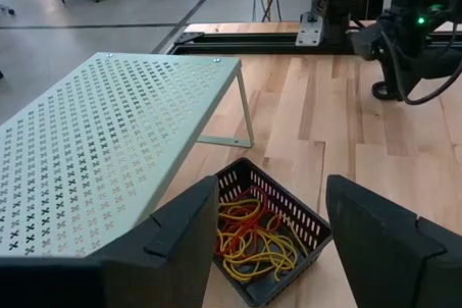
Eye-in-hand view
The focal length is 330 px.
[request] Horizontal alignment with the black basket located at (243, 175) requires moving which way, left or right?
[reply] left
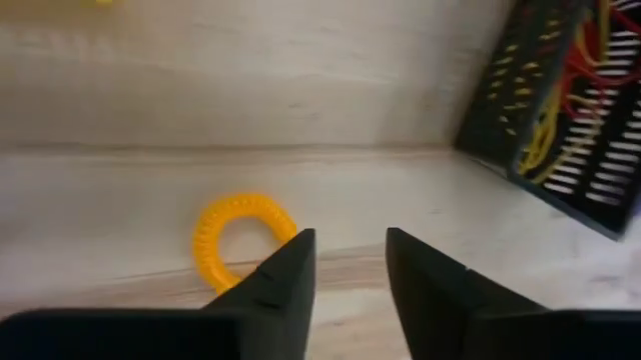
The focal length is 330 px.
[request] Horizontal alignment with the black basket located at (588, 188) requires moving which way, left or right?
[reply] right
